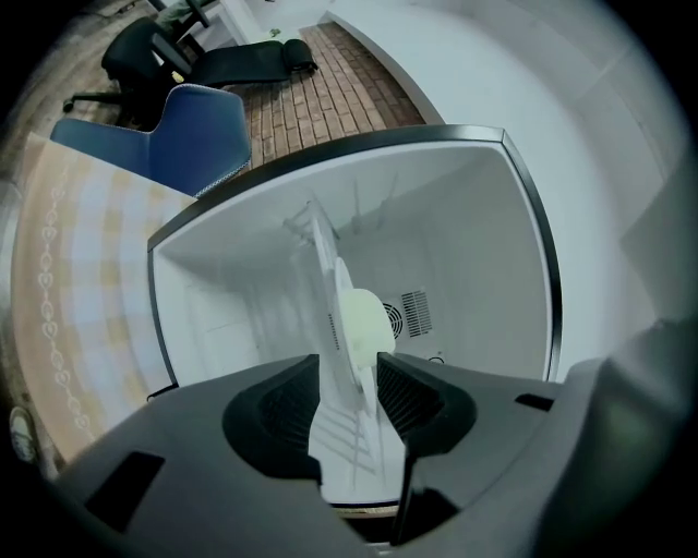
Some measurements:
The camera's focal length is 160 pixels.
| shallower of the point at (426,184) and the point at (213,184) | point at (426,184) |
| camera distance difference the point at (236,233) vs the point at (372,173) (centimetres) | 3.9 |
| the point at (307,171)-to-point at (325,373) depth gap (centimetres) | 19.5 |
